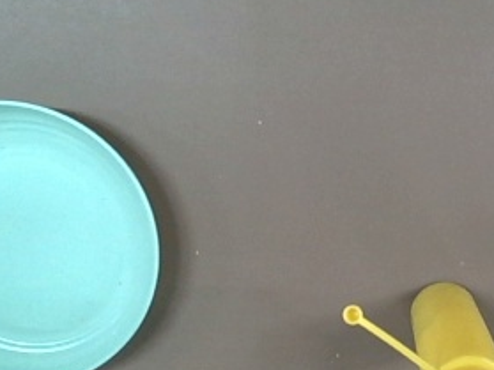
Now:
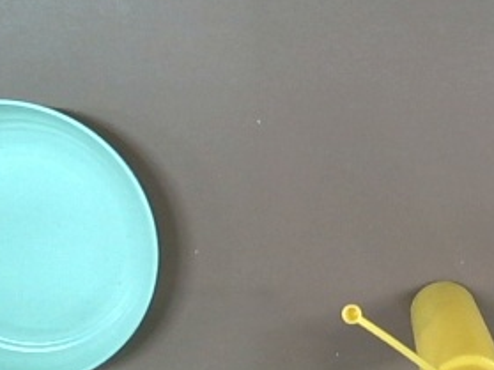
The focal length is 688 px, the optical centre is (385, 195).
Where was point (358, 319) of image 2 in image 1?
[359, 320]
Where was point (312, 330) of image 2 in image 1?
[313, 330]
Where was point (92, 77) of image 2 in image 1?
[94, 78]
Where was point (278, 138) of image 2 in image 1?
[279, 140]
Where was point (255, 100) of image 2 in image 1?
[257, 101]
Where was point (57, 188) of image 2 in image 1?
[58, 189]
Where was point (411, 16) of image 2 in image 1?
[412, 18]
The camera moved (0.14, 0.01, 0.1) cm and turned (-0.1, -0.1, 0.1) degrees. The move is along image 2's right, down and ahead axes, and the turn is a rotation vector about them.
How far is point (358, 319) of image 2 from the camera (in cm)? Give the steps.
Same point in image 1: (359, 320)
Lens distortion: small
Corrected for the turn = (359, 320) rotated by (0.1, 0.1, -0.1) degrees = (360, 319)
Disparity in x = 360 - 358 = 2 px, too small to triangulate
Estimated depth ~ 39.9 cm
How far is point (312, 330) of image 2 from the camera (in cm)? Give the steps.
Same point in image 1: (313, 330)
Lens distortion: small
Corrected for the turn = (313, 330) rotated by (0.1, 0.1, -0.1) degrees = (314, 329)
Disparity in x = 314 - 312 = 2 px, too small to triangulate
Estimated depth ~ 49.5 cm
